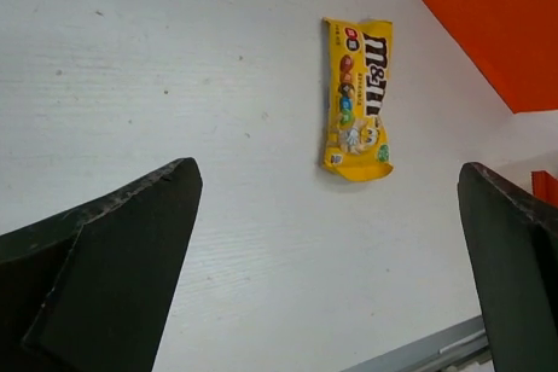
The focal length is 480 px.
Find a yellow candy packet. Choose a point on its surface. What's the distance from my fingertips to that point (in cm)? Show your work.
Where the fingertips would meet: at (326, 171), depth ≈ 14.9 cm
Yellow candy packet: at (356, 155), depth ≈ 37.1 cm
Forward = object depth − fingertip depth = 37.1 − 14.9 = 22.2 cm
Right of the fingertips ≈ 1.6 cm
Down from the fingertips ≈ 1.2 cm
Distance = √(forward² + right² + down²) = √(22.2² + 1.6² + 1.2²) = 22.3 cm
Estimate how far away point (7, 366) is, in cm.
7.0
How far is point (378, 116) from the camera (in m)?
0.385
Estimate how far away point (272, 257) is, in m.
0.344
